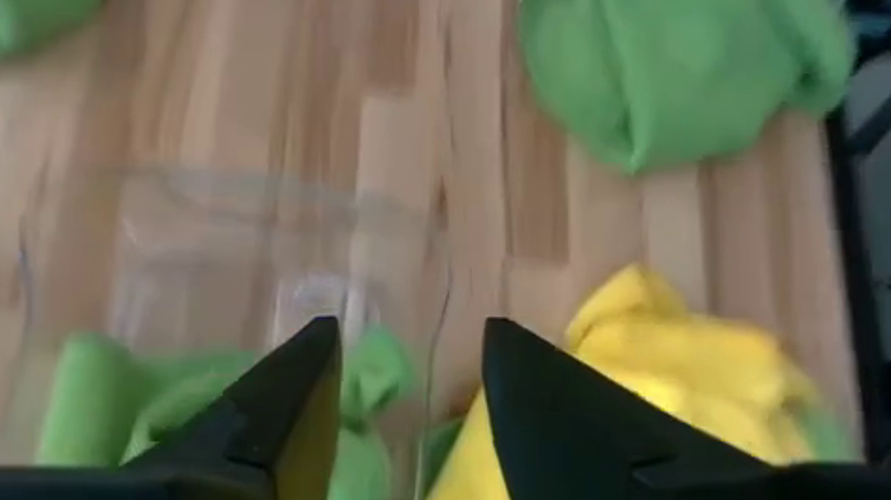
Is the straight-line distance from the robot's fingertips to the yellow microfiber towel @ column 705, row 366 more than 0.4 m? Return JSON. -> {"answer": false}
The yellow microfiber towel @ column 705, row 366 doesn't move. Which direction in the frame, up or down, does the green microfiber towel @ column 688, row 38 have to travel to reach it? Return JSON. -> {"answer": "down"}
Relative to the green microfiber towel @ column 688, row 38, is the gripper on the right? Return JSON. -> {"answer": false}
